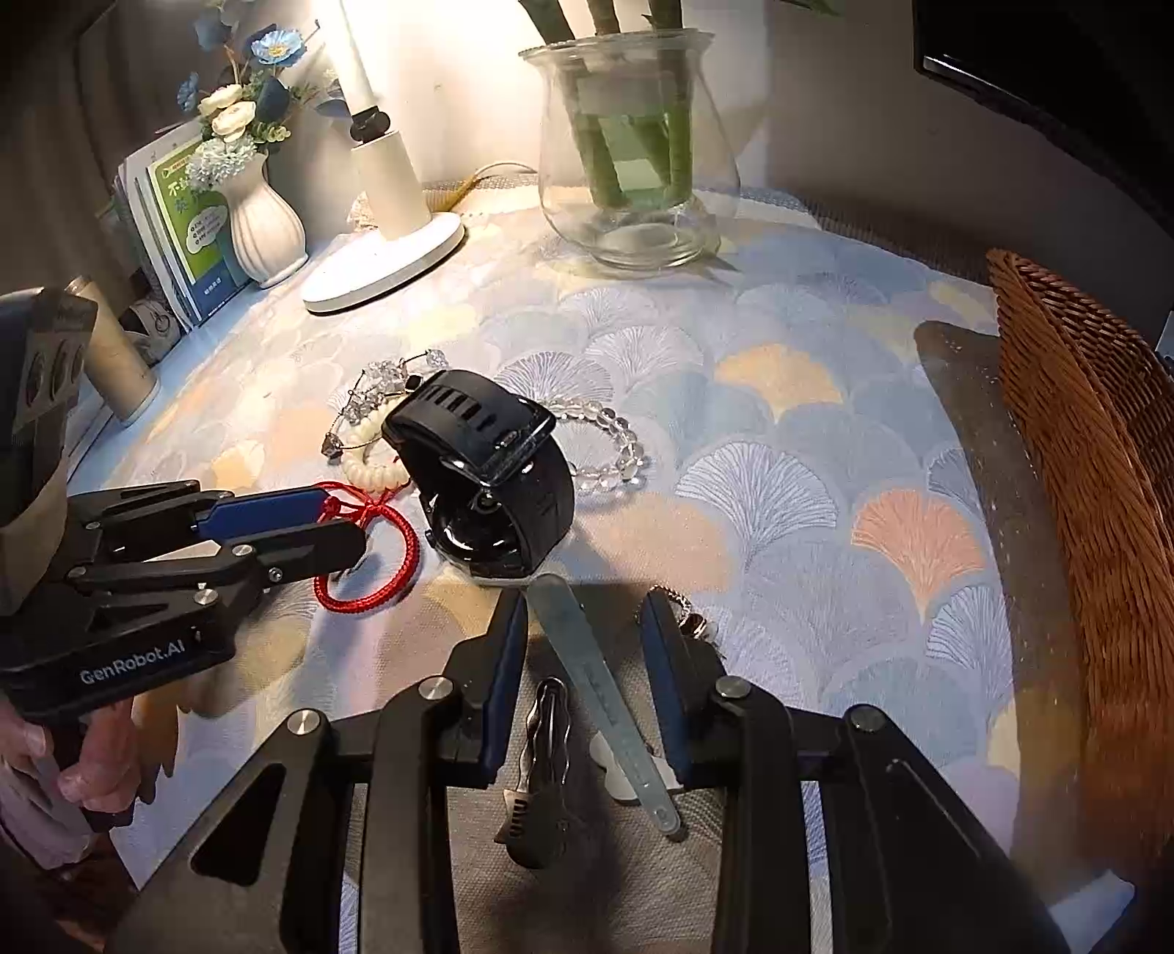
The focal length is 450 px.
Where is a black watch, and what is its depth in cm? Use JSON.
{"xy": [492, 478], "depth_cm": 10.3}
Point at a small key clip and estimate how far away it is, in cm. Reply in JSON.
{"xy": [544, 756], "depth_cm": 10.9}
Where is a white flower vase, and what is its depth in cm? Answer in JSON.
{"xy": [261, 221], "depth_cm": 36.0}
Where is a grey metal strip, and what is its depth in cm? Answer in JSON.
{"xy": [608, 705], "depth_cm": 11.5}
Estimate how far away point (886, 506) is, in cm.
13.9
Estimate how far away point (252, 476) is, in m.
0.200
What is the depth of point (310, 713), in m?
0.066
